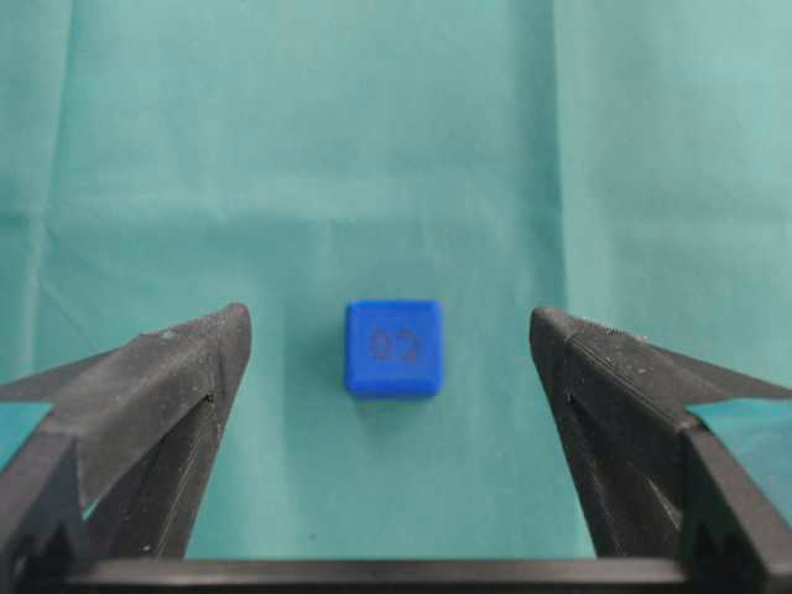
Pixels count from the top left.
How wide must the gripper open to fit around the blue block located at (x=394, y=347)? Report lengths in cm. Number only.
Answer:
4.0
